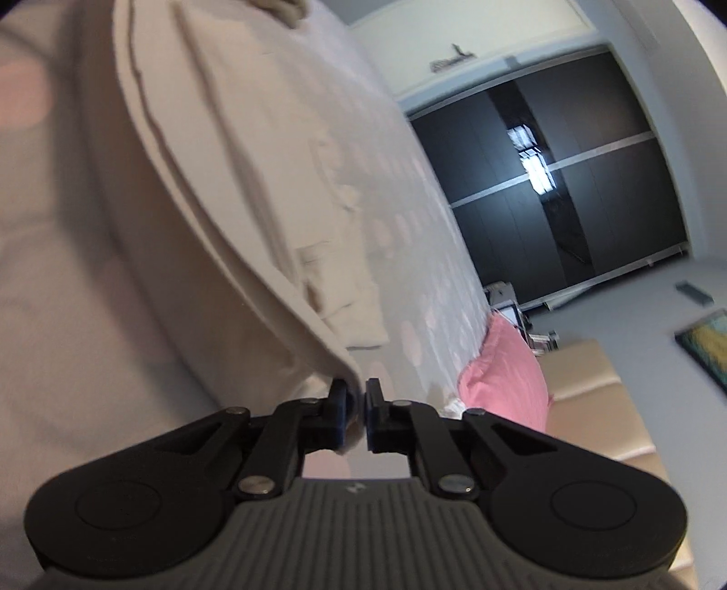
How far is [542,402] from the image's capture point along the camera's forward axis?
3.240 feet

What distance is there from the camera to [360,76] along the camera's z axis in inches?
35.55

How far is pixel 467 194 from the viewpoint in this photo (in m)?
2.365

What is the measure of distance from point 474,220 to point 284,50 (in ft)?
7.194

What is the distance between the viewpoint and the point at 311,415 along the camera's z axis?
9.7 cm

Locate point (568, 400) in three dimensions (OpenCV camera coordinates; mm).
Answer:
(892, 406, 1214)

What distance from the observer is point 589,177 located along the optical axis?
196.9 cm

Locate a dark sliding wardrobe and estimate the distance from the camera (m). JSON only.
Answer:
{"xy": [567, 180], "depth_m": 2.048}

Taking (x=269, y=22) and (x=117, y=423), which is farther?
(x=269, y=22)

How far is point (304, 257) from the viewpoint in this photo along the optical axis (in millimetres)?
308

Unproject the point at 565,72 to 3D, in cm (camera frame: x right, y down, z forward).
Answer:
(154.1, -174.5, 174.2)

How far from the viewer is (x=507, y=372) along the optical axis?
34.45 inches

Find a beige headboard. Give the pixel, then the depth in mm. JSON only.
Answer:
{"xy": [595, 409], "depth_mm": 1067}

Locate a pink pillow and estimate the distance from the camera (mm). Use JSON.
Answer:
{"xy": [505, 377], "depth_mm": 832}

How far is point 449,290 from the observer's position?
904mm

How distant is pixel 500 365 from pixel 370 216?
24.41 inches

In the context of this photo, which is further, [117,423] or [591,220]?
[591,220]

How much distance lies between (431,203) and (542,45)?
79.18 inches

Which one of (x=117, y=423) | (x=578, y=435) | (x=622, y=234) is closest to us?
(x=117, y=423)

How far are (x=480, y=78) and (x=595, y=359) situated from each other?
204.3cm
